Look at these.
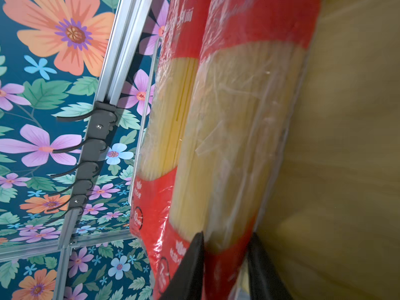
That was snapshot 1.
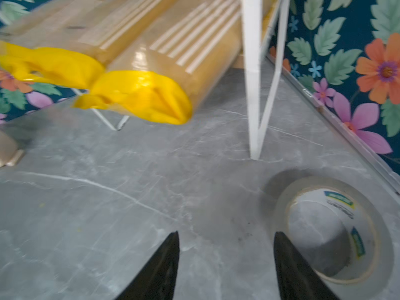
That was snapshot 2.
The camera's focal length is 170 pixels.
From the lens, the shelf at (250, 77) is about 135 millimeters away.
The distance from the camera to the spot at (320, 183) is 165 millimeters.
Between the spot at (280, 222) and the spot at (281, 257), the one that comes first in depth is the spot at (281, 257).
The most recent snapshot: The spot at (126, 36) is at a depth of 145 millimeters.
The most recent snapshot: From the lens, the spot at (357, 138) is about 270 millimeters away.
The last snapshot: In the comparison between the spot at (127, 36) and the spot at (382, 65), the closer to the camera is the spot at (127, 36).
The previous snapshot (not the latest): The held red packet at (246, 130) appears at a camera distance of 77 millimeters.
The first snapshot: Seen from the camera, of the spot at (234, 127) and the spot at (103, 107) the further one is the spot at (103, 107).
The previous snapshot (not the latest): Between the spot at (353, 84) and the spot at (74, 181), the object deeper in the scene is the spot at (74, 181).
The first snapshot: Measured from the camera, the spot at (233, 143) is 80 millimeters away.
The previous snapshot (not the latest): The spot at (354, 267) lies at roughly 60 millimeters from the camera.
